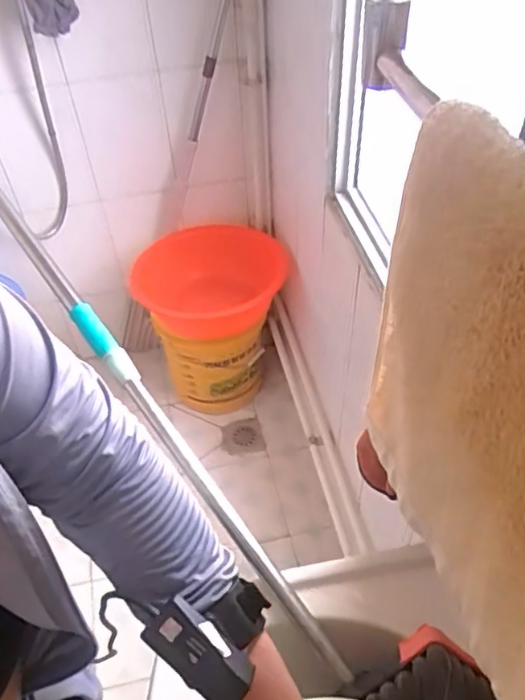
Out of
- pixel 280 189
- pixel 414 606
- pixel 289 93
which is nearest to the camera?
pixel 414 606

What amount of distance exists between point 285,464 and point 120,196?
2.686 ft

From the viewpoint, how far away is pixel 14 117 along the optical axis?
1.297 meters

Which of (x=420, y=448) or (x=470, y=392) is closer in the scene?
(x=470, y=392)

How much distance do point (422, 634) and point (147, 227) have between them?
49.01 inches

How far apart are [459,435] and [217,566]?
0.207 meters

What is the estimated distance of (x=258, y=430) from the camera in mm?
1690

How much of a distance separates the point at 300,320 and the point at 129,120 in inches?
25.91

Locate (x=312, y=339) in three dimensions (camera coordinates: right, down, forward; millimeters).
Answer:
(137, -27, 1639)

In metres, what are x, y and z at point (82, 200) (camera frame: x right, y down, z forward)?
(-0.445, -0.368, 1.486)

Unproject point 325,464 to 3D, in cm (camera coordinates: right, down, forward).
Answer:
(14.8, 27.0, 139.2)

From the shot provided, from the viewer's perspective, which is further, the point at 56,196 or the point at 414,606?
the point at 56,196

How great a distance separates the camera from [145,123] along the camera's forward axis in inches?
53.96

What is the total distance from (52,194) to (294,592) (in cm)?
116.0

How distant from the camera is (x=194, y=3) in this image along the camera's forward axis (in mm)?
1137

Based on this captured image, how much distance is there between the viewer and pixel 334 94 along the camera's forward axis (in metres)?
0.951

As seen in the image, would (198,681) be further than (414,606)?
No

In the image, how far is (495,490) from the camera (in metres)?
0.259

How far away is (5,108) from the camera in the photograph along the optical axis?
1281 mm

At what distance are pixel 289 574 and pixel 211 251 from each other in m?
1.011

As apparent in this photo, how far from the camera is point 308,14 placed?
97.1cm

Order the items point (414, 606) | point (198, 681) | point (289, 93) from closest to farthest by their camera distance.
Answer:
point (198, 681), point (414, 606), point (289, 93)

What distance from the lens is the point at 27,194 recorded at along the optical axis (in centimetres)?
141.8
